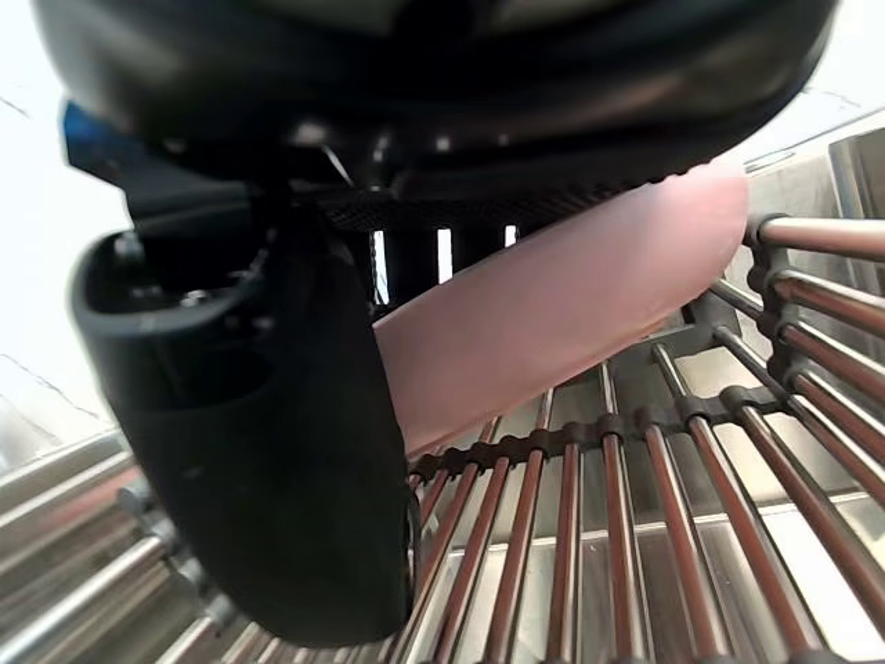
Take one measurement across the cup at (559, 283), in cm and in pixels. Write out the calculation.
True size ≈ 3.1 cm
Edge pixels: (535, 236), (600, 361)
Size in the image = √((600 - 535)² + (361 - 236)²) = 141 px
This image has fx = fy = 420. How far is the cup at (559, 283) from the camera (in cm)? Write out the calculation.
Depth = focal length × true size / size in the image = 420 × 3.1 / 141 = 9.2 cm
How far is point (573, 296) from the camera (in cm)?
9.0
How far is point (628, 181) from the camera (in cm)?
6.6
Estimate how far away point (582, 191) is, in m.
0.07
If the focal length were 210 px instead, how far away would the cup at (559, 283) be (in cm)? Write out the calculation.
Depth = focal length × true size / size in the image = 210 × 3.1 / 141 = 4.6 cm
